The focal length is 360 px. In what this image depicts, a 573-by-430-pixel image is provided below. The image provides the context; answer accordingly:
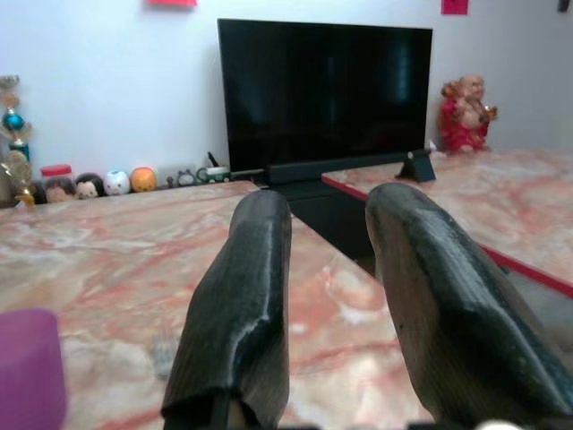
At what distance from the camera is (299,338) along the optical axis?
0.363 m

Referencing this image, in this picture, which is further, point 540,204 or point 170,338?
point 540,204

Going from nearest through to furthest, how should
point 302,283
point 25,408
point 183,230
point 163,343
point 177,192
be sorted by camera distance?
1. point 25,408
2. point 163,343
3. point 302,283
4. point 183,230
5. point 177,192

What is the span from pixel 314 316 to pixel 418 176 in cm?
64.2

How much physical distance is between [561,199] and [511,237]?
27.4 centimetres

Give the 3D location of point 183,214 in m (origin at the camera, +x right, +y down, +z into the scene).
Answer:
(-0.217, 0.010, 0.774)

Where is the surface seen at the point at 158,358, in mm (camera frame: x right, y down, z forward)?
(-120, 143, 345)

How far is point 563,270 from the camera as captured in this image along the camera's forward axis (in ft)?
1.521

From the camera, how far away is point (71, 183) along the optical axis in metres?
1.407

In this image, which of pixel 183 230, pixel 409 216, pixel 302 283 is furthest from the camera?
pixel 183 230

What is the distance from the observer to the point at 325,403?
0.933ft

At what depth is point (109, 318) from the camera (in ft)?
1.351

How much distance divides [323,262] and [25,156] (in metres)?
1.358

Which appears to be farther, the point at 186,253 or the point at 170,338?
the point at 186,253

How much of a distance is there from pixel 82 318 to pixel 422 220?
0.447 metres

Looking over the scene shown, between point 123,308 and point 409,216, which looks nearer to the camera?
point 409,216

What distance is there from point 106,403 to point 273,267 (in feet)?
1.020

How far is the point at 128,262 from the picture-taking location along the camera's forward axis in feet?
1.804

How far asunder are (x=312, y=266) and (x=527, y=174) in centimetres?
76.4

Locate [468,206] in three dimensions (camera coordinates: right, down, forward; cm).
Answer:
(37.3, -0.7, 72.0)

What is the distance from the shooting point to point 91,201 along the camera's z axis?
3.006 feet

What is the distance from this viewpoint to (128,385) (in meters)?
0.314

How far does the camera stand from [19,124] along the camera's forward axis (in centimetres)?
138.0
